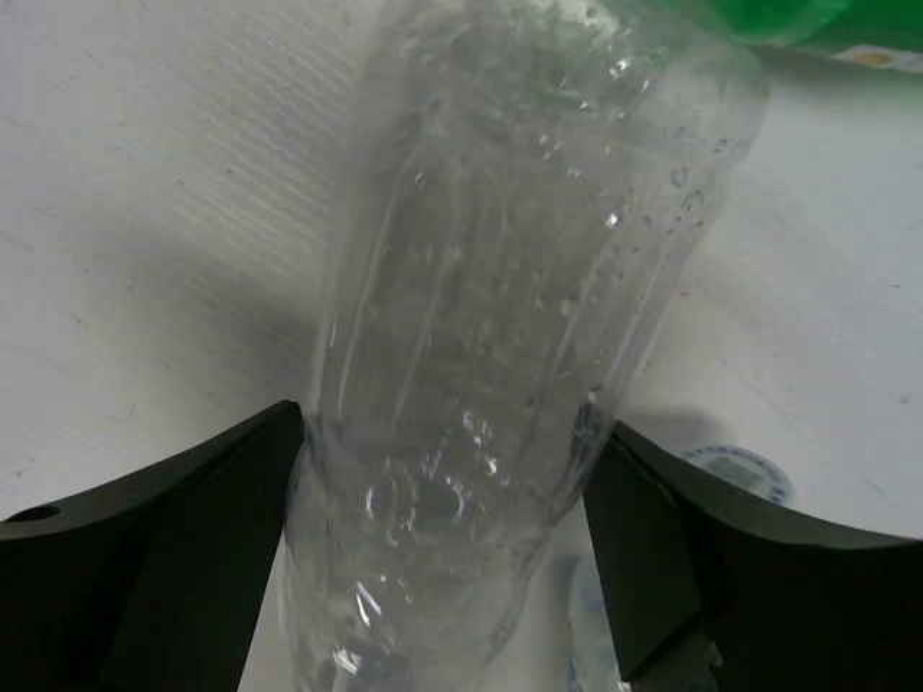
Relative to my fingers, the green bottle at (867, 32) is on my right.
In the gripper's forward direction, the gap from the tips to the green bottle at (867, 32) measures 0.4 inches.
